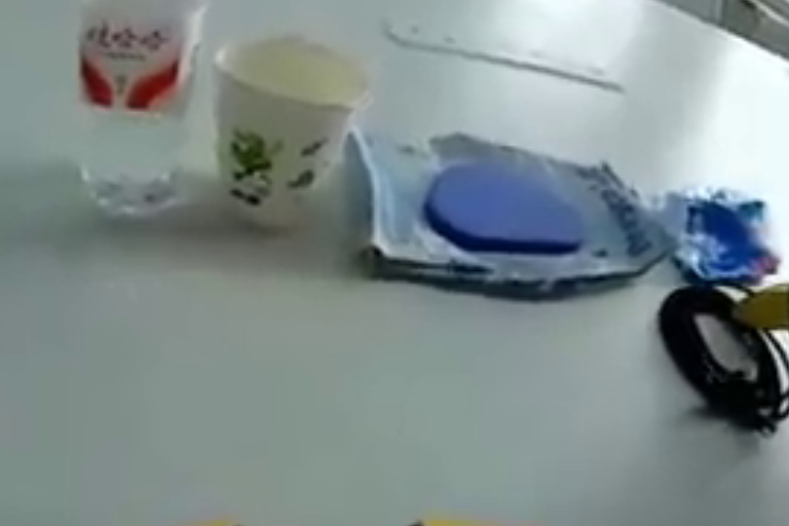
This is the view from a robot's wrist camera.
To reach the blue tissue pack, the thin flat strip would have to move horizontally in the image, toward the right.
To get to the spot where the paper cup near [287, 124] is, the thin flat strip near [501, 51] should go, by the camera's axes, 0.194m left, 0.154m down and 0.325m back.
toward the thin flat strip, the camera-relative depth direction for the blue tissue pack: farther
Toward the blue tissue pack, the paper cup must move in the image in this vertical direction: down.
